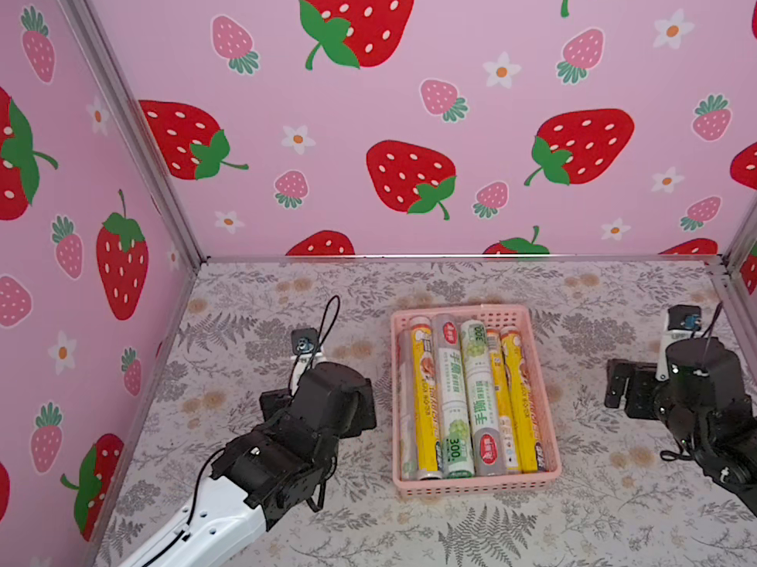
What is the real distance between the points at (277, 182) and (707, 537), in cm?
98.4
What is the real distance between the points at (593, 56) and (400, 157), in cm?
38.2
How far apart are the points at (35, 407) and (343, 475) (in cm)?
45.0
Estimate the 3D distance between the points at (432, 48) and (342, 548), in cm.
80.7
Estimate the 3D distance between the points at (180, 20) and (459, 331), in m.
0.68
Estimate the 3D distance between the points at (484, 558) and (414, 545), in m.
0.11
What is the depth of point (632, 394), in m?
0.69
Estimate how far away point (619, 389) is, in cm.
71.1
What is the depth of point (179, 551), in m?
0.47
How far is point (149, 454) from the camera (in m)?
0.95
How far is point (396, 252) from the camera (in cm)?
127.4
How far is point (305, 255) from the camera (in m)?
1.26
